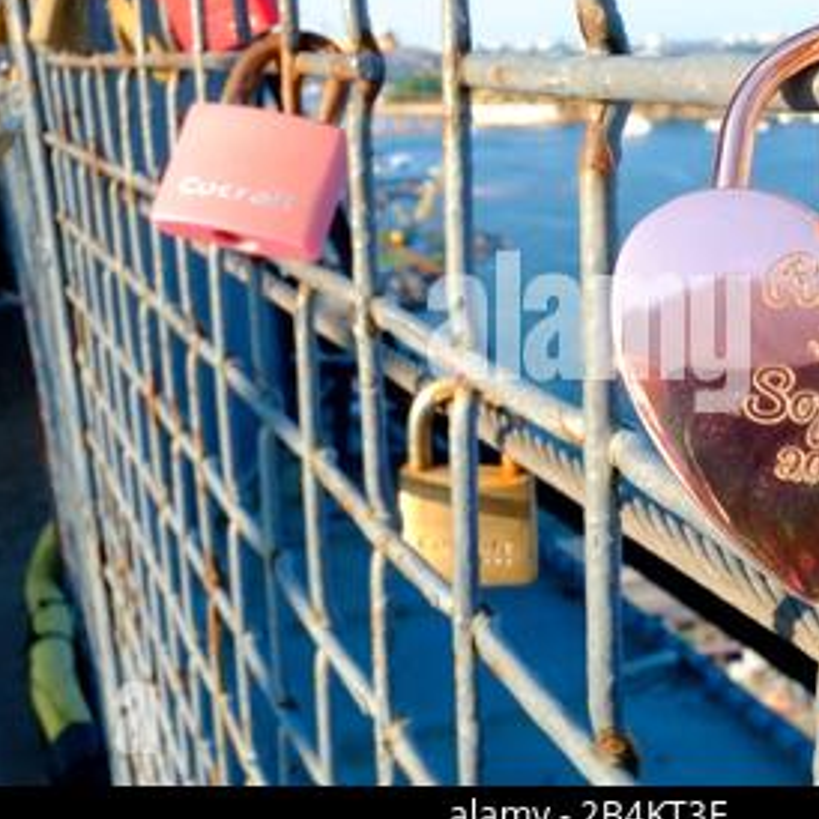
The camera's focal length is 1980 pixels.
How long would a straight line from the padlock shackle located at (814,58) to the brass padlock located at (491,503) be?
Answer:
about 17.1 cm
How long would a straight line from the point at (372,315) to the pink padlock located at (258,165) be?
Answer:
about 4.6 cm
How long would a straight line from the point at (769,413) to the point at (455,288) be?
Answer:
about 14.1 cm
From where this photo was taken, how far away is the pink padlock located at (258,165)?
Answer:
about 46.7 cm
